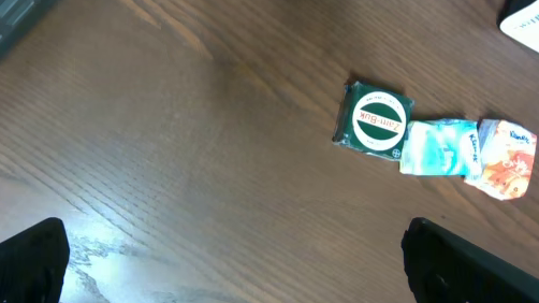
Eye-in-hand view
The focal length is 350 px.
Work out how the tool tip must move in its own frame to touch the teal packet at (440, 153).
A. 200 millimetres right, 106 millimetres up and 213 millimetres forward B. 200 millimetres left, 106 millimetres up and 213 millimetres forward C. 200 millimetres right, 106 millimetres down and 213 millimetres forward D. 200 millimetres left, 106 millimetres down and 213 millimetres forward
C
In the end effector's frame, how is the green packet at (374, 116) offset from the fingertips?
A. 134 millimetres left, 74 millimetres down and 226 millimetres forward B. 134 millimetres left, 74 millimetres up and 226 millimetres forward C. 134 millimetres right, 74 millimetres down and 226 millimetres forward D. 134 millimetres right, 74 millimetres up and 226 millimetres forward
C
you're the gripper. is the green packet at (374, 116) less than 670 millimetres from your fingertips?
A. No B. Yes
B
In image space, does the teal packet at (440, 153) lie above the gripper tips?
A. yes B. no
A
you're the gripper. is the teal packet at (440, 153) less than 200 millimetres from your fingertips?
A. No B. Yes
A
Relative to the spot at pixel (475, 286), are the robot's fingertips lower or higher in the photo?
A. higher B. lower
A
